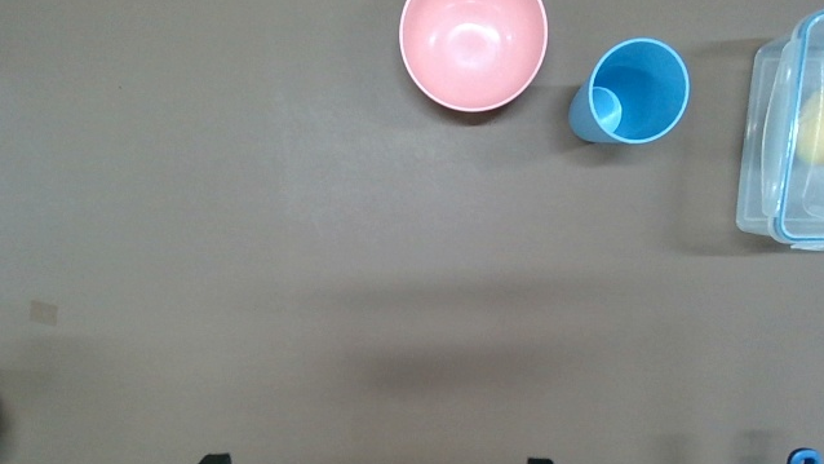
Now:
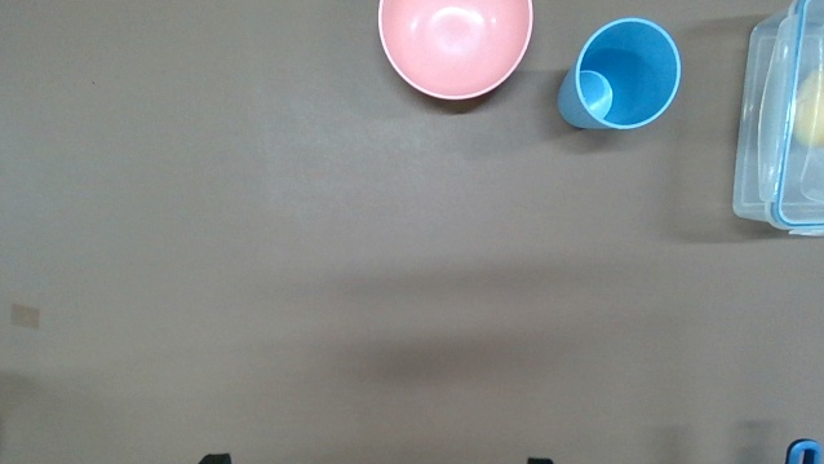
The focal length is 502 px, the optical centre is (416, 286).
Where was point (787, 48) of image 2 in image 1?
[790, 70]
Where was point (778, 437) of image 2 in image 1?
[778, 447]
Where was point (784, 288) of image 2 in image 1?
[785, 302]
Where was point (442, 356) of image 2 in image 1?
[451, 360]
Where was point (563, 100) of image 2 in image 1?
[575, 114]
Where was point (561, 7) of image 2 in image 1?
[574, 25]
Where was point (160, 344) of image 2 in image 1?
[175, 343]
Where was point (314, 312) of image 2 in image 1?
[327, 314]
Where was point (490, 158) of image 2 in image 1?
[502, 169]
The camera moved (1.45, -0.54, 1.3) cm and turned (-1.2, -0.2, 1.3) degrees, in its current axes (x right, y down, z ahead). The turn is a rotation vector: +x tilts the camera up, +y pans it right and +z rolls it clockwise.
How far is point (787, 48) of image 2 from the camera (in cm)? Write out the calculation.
Match in image 1: (790, 70)
Lens distortion: small
Corrected for the turn = (790, 70) rotated by (1.2, 0.2, -1.3) degrees = (791, 48)
Parallax in x = 791 - 787 = 4 px, too small to triangulate
Estimated depth: about 42.1 cm
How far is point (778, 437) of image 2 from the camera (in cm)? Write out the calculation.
Match in image 1: (778, 447)
Lens distortion: small
Corrected for the turn = (778, 447) rotated by (1.2, 0.2, -1.3) degrees = (782, 428)
Parallax in y = 428 - 437 = -9 px, too small to triangulate
Estimated depth: about 55.5 cm
